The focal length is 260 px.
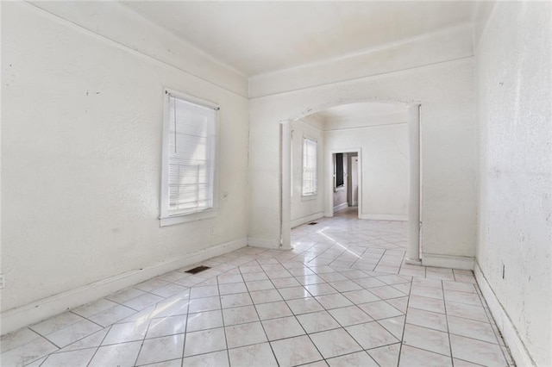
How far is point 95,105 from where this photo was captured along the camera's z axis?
8.28 ft

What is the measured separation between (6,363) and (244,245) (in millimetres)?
3137

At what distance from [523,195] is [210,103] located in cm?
355

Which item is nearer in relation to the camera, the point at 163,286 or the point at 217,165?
the point at 163,286

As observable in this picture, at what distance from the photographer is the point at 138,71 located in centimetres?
291

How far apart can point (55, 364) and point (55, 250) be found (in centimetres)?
100

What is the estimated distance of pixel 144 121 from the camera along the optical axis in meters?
2.97

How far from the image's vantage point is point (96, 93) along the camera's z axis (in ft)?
8.30

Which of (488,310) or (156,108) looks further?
(156,108)

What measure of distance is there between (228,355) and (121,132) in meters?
2.36

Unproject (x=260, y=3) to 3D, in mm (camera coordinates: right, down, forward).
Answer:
(-163, -1841, 2672)

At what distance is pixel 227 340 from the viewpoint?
1.85 metres

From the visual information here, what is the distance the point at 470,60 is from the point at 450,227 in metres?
2.04

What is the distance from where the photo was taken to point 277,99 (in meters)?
4.41

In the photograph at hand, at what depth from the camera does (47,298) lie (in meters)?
2.20

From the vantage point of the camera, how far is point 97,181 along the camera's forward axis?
2.55m

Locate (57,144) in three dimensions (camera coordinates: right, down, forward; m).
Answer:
(-1.89, -0.34, 2.26)

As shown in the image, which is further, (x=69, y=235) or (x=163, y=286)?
(x=163, y=286)

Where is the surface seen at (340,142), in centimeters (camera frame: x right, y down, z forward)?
(197, -125, 803)

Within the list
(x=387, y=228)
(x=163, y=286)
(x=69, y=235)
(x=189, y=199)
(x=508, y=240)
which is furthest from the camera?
(x=387, y=228)

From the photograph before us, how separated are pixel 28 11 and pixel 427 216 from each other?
453 cm

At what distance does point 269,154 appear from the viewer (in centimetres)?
448

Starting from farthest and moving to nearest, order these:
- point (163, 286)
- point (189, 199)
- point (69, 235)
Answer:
point (189, 199)
point (163, 286)
point (69, 235)
